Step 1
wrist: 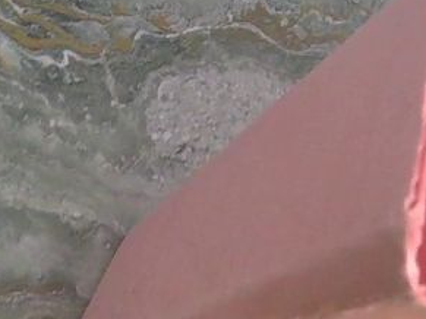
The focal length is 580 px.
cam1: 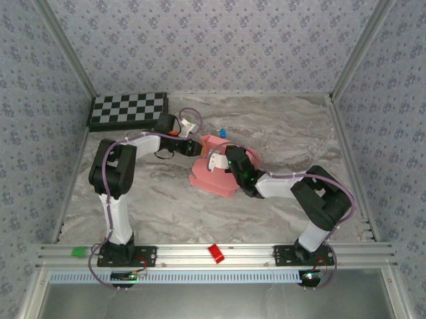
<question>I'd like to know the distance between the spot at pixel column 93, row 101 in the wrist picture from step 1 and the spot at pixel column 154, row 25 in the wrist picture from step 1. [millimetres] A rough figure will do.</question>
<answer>roughly 33 mm</answer>
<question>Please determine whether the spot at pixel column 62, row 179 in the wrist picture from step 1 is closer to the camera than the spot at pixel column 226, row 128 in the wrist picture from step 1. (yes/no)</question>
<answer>yes</answer>
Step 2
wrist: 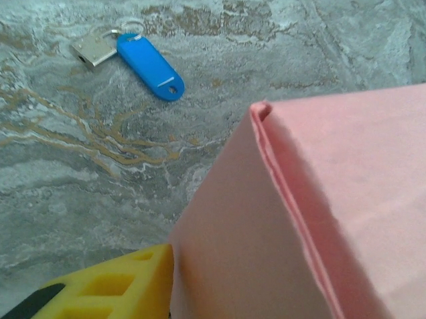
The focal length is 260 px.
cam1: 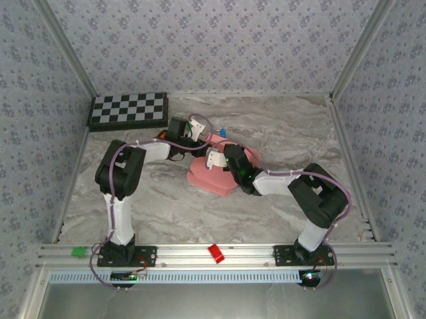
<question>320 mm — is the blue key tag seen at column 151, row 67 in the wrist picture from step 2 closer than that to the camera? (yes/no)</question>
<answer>yes</answer>
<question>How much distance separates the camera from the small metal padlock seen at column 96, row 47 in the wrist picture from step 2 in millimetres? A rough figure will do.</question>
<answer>roughly 144 mm</answer>
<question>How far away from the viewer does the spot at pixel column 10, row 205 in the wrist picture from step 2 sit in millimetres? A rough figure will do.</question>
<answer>roughly 109 mm</answer>
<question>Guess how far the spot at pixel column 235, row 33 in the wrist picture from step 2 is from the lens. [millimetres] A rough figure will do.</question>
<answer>roughly 201 mm</answer>
